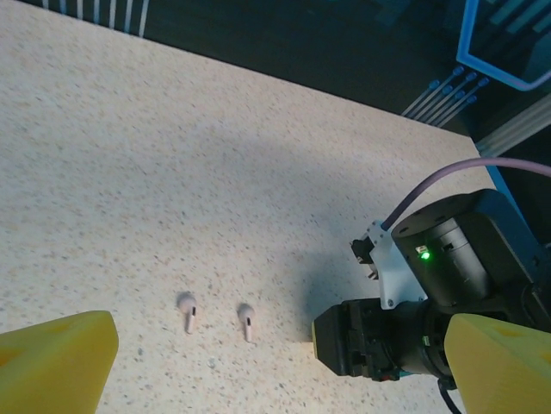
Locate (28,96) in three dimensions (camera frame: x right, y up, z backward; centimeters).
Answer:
(-26.0, 11.6, -35.0)

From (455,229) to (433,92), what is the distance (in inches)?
21.03

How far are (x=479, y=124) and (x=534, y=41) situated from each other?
204 millimetres

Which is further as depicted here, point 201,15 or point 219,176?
point 201,15

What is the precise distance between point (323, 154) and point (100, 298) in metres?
0.357

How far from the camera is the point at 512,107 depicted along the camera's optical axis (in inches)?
27.73

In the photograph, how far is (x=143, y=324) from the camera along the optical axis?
296 mm

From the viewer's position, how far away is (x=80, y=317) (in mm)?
84

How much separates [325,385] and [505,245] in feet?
0.788

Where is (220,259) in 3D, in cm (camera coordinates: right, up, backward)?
(-5.8, -5.6, -35.9)

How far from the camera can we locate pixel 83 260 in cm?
29.8

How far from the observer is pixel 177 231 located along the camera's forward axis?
0.351 metres

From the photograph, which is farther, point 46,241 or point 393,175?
point 393,175

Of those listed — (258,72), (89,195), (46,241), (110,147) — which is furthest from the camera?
(258,72)

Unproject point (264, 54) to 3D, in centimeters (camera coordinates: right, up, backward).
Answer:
(-1.7, 23.4, -51.7)

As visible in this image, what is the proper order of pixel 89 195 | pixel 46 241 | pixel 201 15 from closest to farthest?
1. pixel 46 241
2. pixel 89 195
3. pixel 201 15

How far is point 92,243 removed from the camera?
309mm

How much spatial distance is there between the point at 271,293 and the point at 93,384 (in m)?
0.288

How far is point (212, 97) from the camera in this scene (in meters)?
0.469

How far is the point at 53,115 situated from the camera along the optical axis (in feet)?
1.152

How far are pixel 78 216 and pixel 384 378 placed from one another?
30.7 cm

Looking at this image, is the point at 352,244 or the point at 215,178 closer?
the point at 352,244

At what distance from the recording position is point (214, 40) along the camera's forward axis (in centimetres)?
48.4
